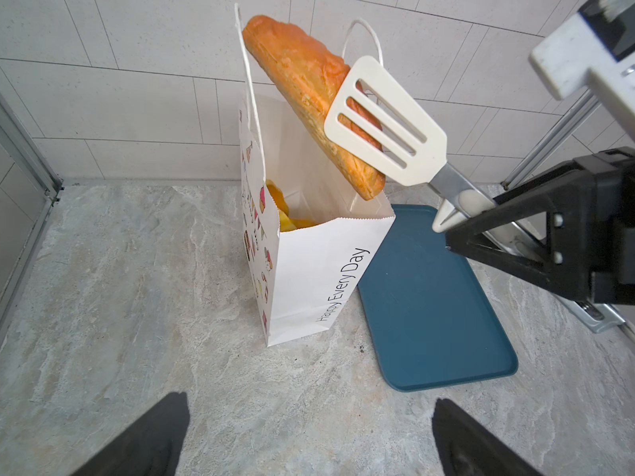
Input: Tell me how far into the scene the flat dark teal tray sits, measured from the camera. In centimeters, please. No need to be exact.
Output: about 53 centimeters
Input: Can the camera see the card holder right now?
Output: no
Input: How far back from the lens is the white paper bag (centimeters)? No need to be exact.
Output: about 28 centimeters
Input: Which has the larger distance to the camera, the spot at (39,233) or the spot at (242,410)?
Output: the spot at (39,233)
